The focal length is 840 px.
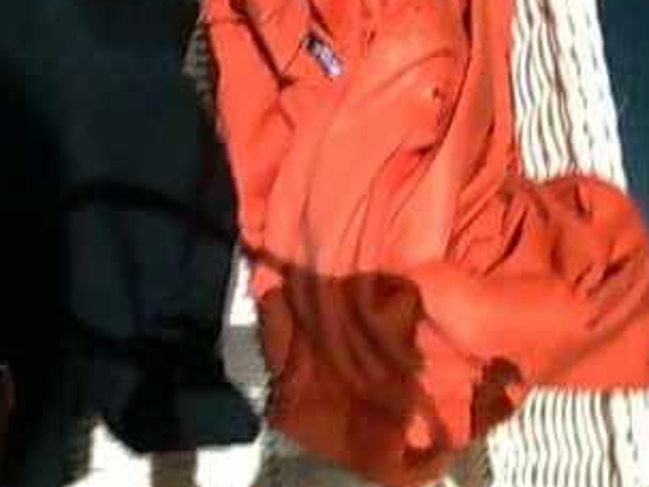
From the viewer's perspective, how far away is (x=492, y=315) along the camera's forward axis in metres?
0.240

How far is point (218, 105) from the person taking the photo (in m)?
0.298

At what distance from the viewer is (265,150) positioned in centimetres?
29.6

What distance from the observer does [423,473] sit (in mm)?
282

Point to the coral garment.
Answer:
(404, 229)
